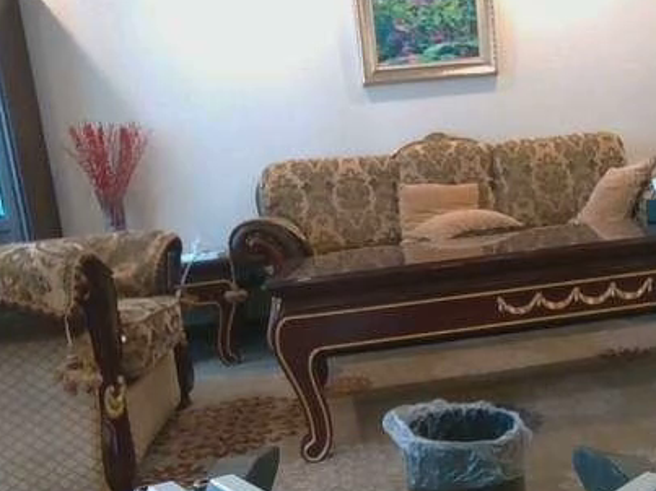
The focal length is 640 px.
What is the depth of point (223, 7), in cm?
355.0
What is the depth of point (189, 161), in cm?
364.4
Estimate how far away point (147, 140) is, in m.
3.600
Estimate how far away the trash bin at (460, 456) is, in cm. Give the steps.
Real size ~ 20.6 cm
Edges: (404, 456), (523, 456)
Size in pixels = 523 - 404 = 119 px
Depth = focal length * real size / size in pixels = 640 * 20.6 / 119 = 110.8 cm
